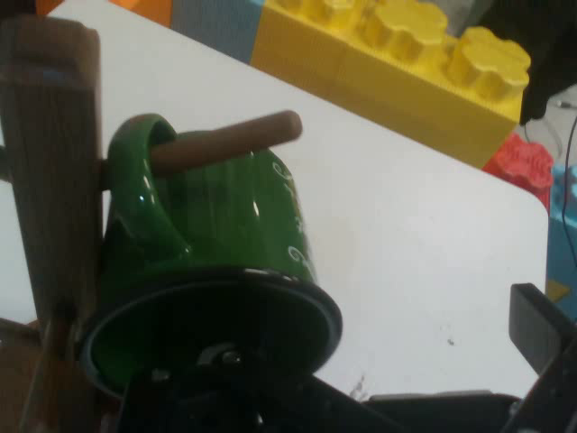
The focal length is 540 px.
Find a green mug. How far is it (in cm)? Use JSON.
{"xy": [207, 268], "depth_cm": 15.4}
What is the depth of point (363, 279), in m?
0.513
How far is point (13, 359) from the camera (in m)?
0.361
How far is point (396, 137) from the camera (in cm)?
65.6
